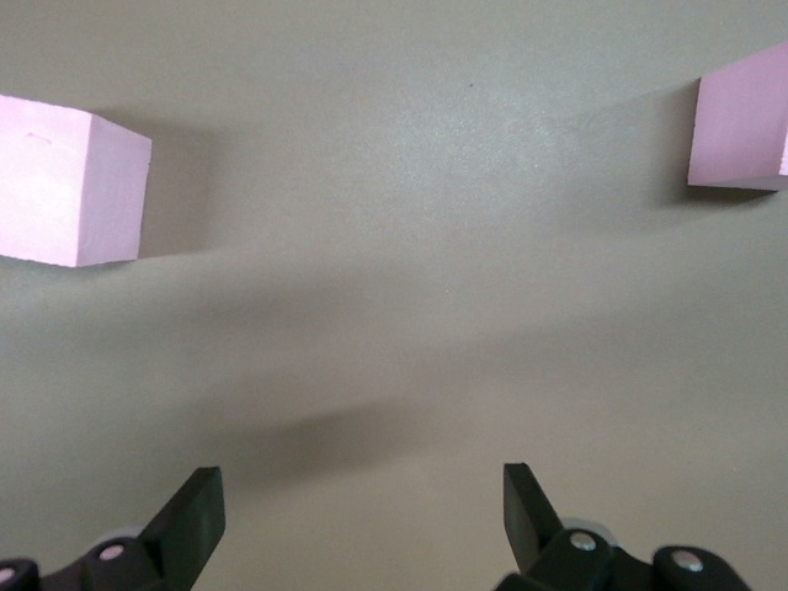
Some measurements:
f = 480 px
In tool terms, how much left/right and up/down until the tool tip points at the pink blocks? In m, please. Leave out the unit. Use signs: + is right and down.
[-0.120, -0.102]

How far forward of the tool tip is the pink blocks, along the tool axis? In m, please. Leave out the unit.
0.039

